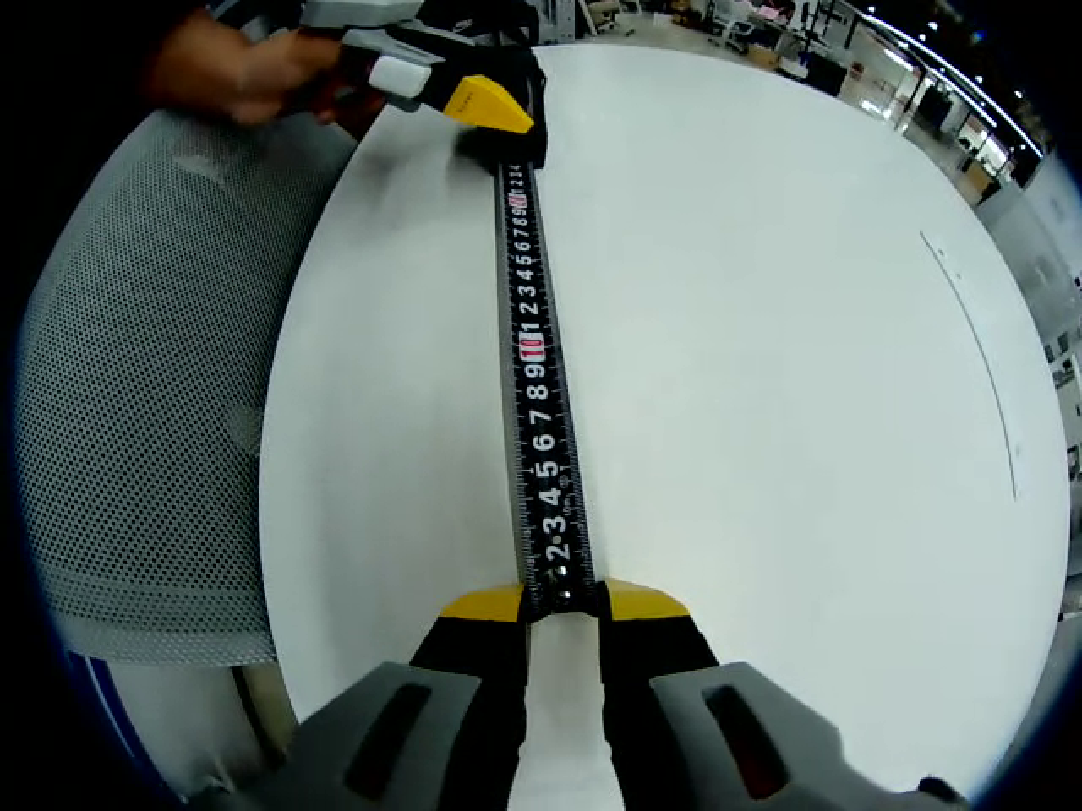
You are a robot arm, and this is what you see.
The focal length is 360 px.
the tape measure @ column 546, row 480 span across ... 2.4 cm
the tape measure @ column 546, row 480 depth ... 12.5 cm
